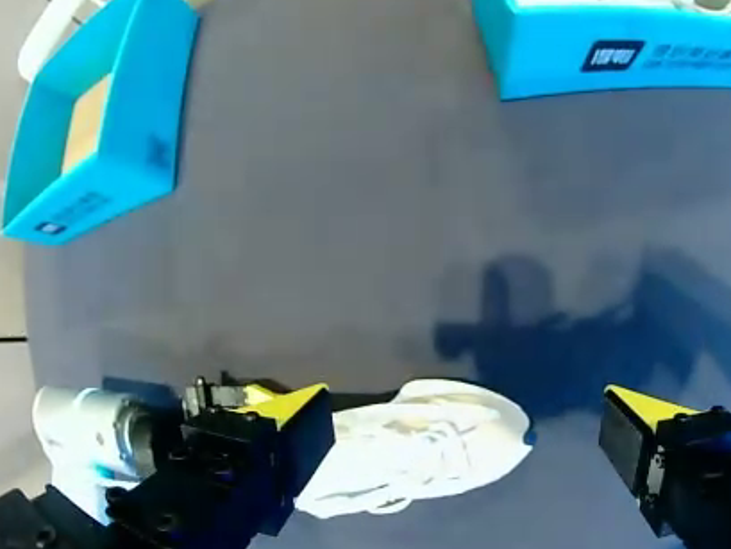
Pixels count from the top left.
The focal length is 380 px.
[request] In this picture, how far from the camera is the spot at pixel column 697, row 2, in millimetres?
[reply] 220 millimetres.
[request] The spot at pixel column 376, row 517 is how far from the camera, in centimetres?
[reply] 35.3 centimetres.
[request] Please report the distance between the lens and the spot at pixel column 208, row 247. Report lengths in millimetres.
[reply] 420 millimetres.
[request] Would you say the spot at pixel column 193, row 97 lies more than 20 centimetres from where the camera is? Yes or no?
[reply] Yes.
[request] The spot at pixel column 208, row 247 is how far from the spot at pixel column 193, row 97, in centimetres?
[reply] 21.8 centimetres.
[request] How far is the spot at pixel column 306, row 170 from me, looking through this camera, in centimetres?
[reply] 39.0 centimetres.
